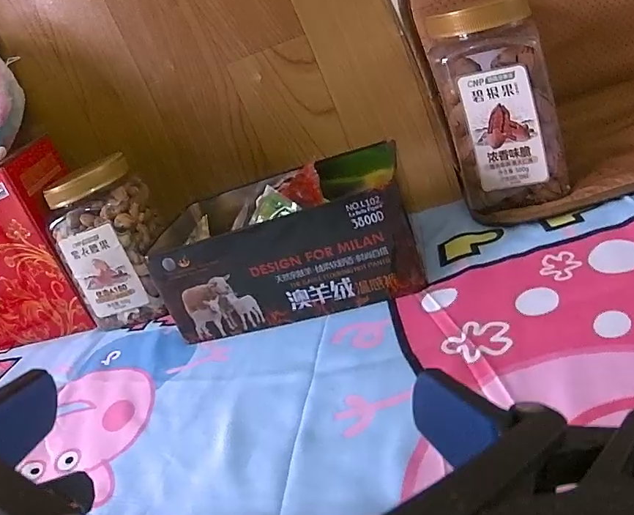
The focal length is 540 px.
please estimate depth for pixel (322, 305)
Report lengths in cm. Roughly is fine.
40 cm
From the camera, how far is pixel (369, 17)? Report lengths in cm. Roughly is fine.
48 cm
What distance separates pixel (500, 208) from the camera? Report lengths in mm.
438 mm
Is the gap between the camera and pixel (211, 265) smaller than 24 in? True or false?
True
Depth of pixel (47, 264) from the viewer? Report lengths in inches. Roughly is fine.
19 in
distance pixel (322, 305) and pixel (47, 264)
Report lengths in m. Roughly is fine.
0.29 m
